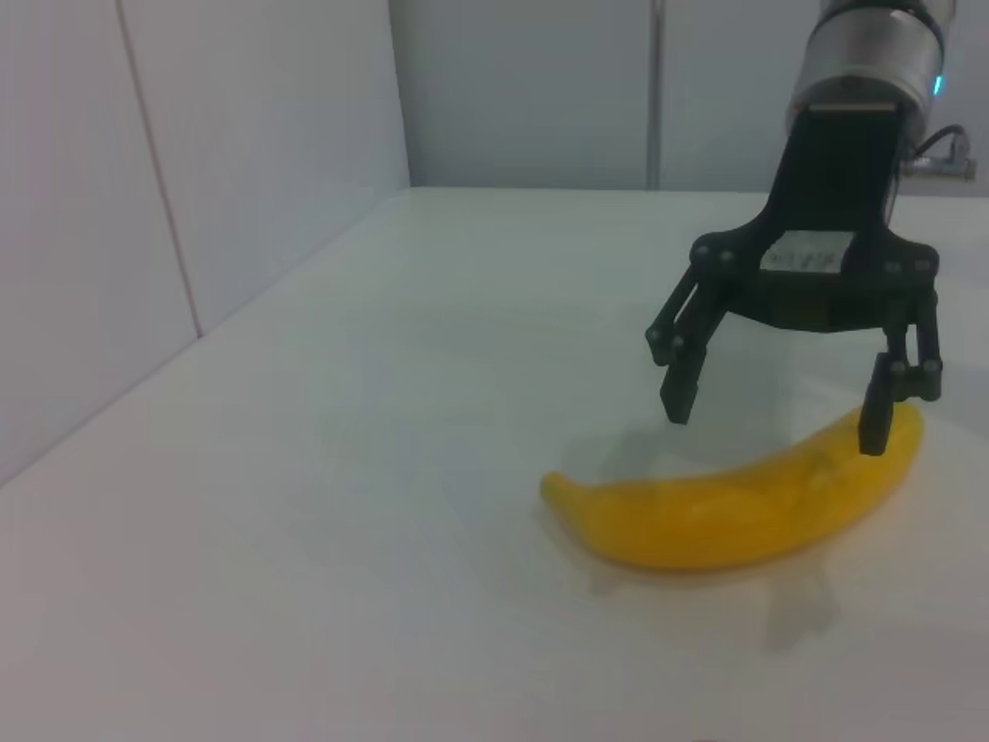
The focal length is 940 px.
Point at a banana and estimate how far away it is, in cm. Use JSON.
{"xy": [727, 518], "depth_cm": 38.0}
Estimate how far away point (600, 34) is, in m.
0.827
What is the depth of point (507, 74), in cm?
87.3
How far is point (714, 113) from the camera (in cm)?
82.3
